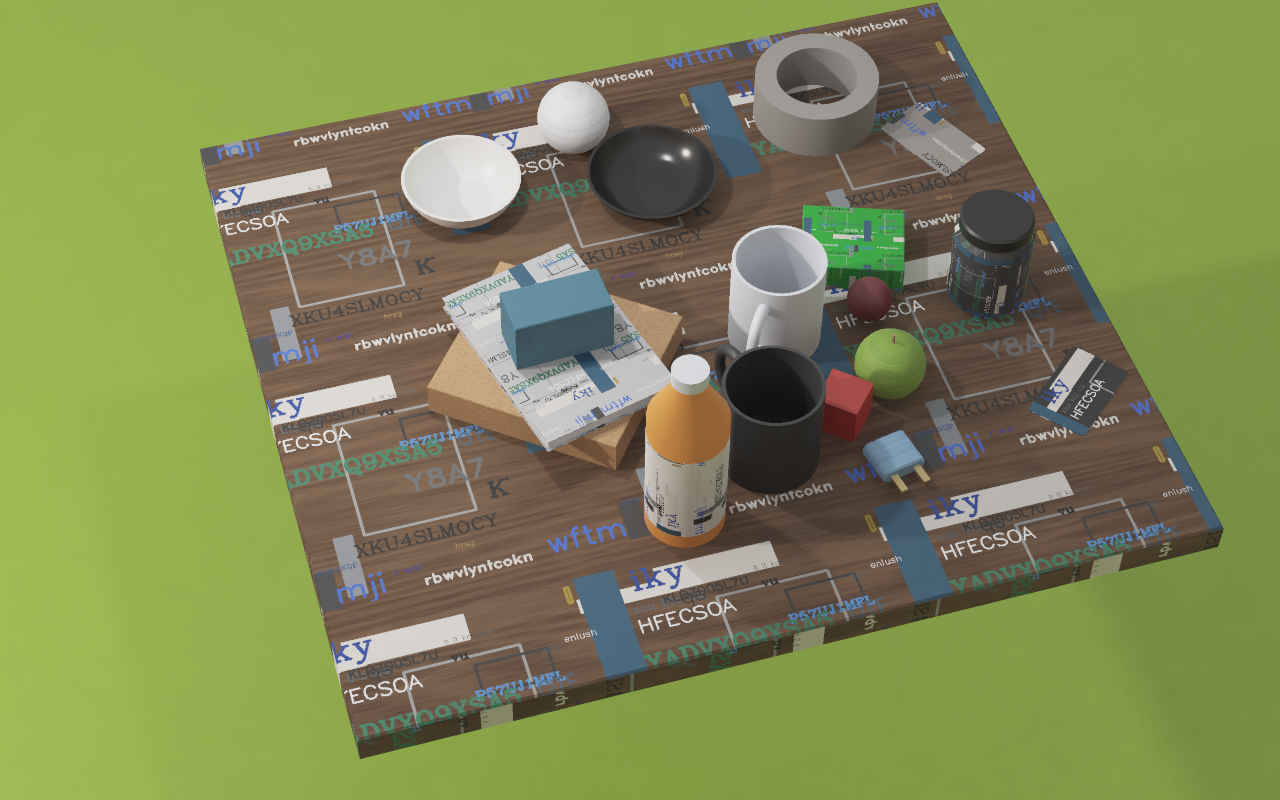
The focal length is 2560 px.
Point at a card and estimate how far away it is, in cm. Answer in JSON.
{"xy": [1078, 391], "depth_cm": 221.3}
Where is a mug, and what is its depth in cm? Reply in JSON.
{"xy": [772, 398], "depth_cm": 217.3}
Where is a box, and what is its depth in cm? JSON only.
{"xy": [557, 318], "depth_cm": 213.1}
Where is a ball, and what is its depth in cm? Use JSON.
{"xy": [869, 299], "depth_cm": 223.3}
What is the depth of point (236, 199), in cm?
234.8
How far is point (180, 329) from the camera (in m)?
3.162
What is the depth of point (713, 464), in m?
2.029
